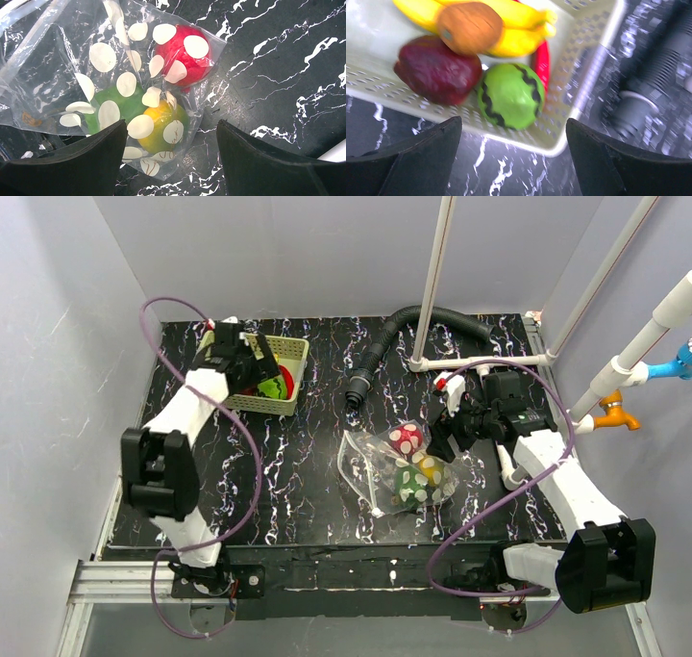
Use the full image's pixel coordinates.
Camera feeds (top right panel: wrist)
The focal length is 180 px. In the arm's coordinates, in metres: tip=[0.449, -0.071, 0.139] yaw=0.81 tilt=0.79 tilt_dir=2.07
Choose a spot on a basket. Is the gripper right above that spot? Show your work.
Basket: at (559, 96)
Spot straight below the gripper: (502, 111)
Gap right in the picture ≈ 0.086 m
Gap up in the picture ≈ 0.010 m
Picture right, in the arm's axes = (cos(yaw), sin(yaw)) = (cos(0.81), sin(0.81)) = (0.689, 0.724)
Picture up, in the arm's axes = (-sin(yaw), cos(yaw)) = (-0.724, 0.689)
Move = gap right × picture right + gap up × picture up = 0.086 × (0.689, 0.724) + 0.010 × (-0.724, 0.689) = (0.052, 0.069) m
New position = tip + move = (0.449, -0.071) + (0.052, 0.069) = (0.501, -0.002) m
Distance to move = √(0.052² + 0.069²) = 0.086 m
Lined up (within 0.02 m)? 0.086 ≥ 0.02, so no
